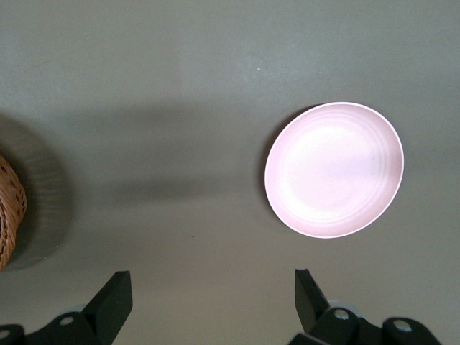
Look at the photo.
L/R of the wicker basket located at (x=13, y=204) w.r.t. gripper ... Left
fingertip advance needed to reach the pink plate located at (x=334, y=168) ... 9.7 inches
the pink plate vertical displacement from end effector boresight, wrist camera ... Up 1.5 inches
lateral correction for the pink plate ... Right
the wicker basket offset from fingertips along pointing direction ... 7.4 inches
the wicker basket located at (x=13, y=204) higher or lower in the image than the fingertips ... Higher
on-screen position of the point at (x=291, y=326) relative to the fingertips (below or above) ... Below
